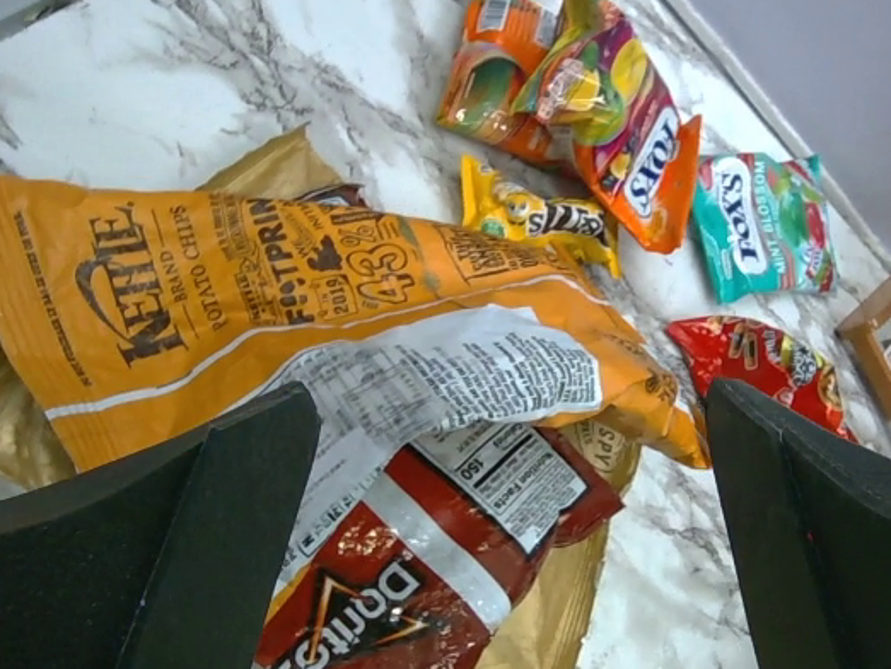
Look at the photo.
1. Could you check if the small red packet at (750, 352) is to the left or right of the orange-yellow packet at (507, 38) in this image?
Right
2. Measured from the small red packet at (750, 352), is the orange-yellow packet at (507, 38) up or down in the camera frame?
Up
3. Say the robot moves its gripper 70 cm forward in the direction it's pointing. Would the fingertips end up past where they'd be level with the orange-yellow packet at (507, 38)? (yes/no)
Yes
